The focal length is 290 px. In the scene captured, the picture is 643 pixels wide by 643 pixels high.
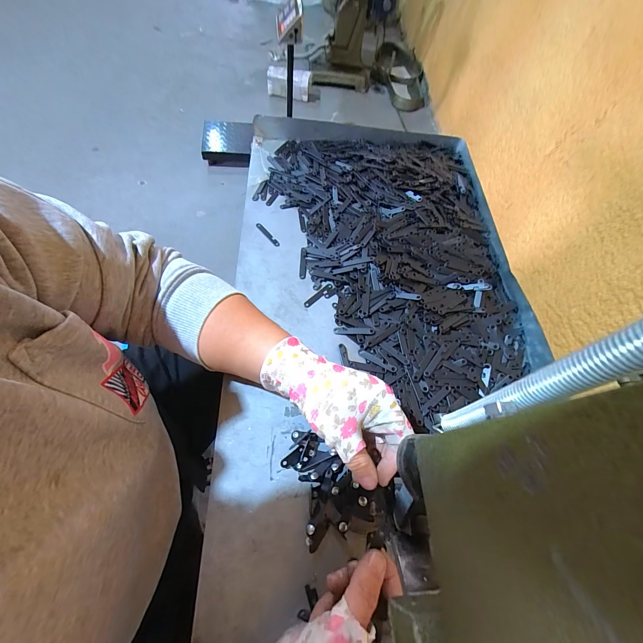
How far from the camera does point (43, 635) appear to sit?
0.17 meters

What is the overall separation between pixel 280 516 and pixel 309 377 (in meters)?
0.15

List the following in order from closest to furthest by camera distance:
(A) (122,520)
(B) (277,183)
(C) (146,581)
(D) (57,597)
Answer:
1. (D) (57,597)
2. (A) (122,520)
3. (C) (146,581)
4. (B) (277,183)

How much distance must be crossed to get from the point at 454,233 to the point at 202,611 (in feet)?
1.69

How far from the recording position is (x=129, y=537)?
24.5 cm

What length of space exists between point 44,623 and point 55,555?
0.03 m

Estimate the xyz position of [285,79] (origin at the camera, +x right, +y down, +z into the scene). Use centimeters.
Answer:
(-22.5, -149.0, 181.1)

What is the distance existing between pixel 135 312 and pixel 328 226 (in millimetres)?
295

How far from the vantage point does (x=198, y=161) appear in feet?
5.32

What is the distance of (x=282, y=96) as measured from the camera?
73.83 inches

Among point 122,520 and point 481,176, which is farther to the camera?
point 481,176

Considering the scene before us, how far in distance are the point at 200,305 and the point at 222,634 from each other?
0.28 meters

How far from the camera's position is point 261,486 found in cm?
29.3

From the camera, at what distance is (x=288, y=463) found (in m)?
0.30

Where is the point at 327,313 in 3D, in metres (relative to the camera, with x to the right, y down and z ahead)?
(0.008, -0.010, 0.393)

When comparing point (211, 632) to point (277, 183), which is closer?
point (211, 632)

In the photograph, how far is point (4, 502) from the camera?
17.8 cm

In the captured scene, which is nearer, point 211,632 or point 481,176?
point 211,632

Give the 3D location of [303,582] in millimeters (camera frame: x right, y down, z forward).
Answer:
(-16, 234, 263)

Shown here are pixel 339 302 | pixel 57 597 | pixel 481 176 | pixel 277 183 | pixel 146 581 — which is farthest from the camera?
pixel 481 176

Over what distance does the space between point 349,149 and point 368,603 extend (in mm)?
618

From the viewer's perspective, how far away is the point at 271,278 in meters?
0.41

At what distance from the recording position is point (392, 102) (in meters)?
2.02
